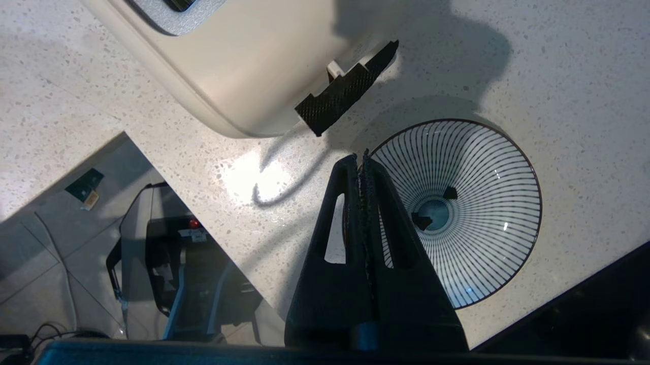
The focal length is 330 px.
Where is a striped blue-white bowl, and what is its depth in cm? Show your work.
Pixel: (459, 168)
Opposite edges: (429, 121), (513, 275)
Apparent size = √((513 − 429)² + (275 − 121)²) = 175 px
Actual size ≈ 16.8 cm
Distance = focal length × actual size ÷ apparent size = 330 × 16.8 ÷ 175 = 31.7 cm
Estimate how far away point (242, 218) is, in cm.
32.0
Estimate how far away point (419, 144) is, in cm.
30.1
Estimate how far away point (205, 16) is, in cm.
13.2
